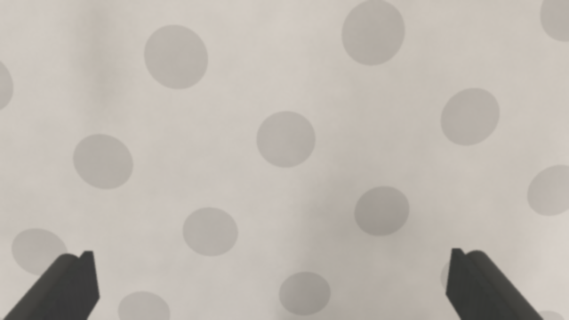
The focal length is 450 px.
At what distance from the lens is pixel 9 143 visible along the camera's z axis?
4.67 inches

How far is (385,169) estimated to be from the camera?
125 mm

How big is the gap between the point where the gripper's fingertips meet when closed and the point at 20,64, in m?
0.08

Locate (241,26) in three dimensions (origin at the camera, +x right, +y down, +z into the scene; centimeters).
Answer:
(-1.1, -3.3, 11.1)

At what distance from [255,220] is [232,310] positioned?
3.2 centimetres

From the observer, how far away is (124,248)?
13.0 cm

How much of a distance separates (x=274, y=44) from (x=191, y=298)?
80mm

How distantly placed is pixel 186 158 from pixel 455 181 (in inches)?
2.98

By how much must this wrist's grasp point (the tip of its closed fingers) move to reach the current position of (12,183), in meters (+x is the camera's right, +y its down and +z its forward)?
(-0.072, -0.023, 0.008)

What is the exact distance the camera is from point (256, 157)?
0.401 ft

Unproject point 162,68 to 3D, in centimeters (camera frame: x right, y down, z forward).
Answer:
(-3.1, -2.3, 11.3)

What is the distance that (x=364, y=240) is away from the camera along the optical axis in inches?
5.19

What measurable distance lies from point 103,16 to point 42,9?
0.048ft

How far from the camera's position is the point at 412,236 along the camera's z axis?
0.433 ft

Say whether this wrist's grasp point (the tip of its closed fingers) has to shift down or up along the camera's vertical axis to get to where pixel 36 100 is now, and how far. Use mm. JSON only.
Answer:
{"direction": "up", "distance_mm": 44}

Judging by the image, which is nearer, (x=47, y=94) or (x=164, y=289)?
(x=47, y=94)

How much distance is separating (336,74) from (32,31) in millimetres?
76

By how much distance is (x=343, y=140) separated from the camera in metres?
0.12

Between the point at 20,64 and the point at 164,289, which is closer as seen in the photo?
the point at 20,64

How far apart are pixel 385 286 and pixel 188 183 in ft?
0.22

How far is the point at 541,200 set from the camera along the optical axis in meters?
0.13

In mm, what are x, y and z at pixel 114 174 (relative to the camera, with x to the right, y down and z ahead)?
(-47, 4, 123)

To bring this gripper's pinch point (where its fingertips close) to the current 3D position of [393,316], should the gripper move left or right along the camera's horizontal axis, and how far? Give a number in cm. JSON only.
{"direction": "right", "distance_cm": 3.7}

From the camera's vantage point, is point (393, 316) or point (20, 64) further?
point (393, 316)

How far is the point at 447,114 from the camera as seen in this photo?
0.12 metres
